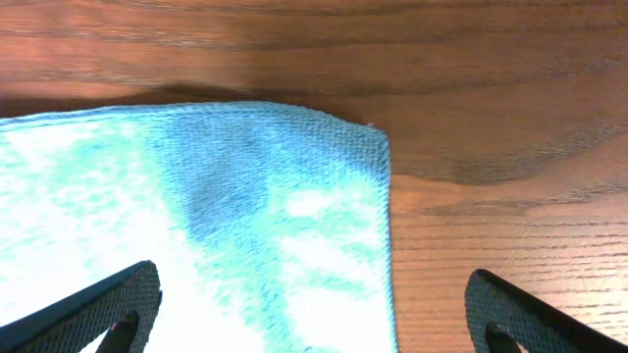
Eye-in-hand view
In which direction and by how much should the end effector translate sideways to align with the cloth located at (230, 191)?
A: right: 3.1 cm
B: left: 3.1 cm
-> B
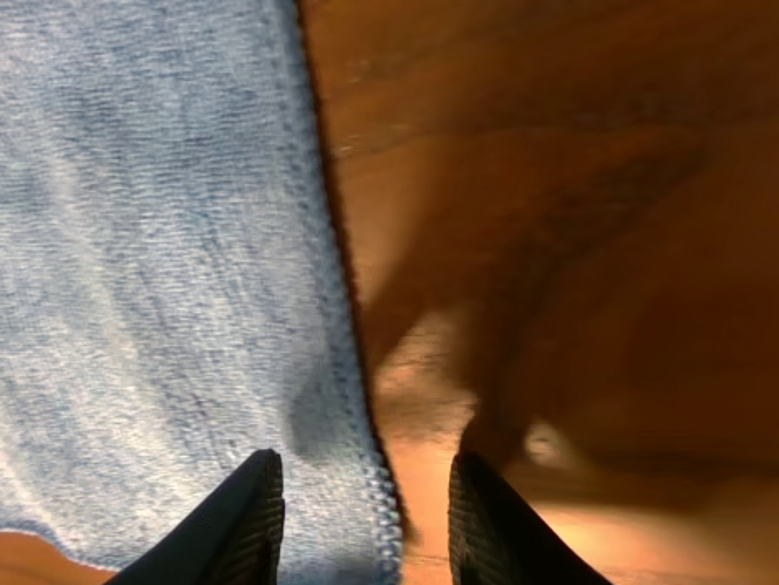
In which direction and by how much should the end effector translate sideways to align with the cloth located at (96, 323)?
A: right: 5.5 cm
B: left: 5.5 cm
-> B
